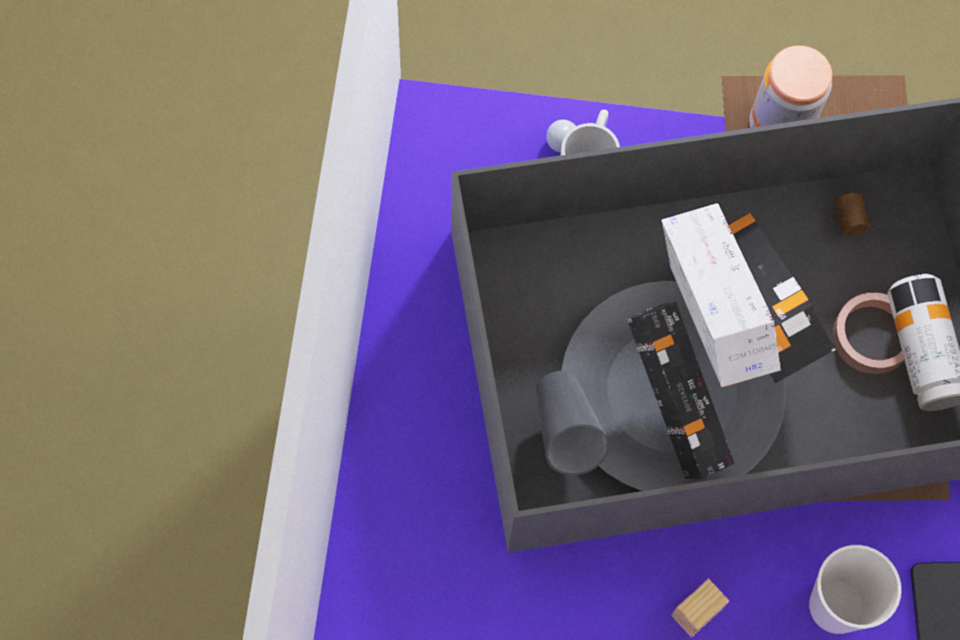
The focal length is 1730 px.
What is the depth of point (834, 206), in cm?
211.3
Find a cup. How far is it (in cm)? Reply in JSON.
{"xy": [569, 425], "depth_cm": 187.7}
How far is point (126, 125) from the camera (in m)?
3.051
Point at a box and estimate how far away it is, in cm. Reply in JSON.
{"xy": [721, 295], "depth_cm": 180.3}
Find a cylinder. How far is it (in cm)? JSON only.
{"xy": [852, 214], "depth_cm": 207.4}
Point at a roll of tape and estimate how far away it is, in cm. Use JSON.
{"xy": [846, 347], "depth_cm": 202.5}
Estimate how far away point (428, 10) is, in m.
3.142
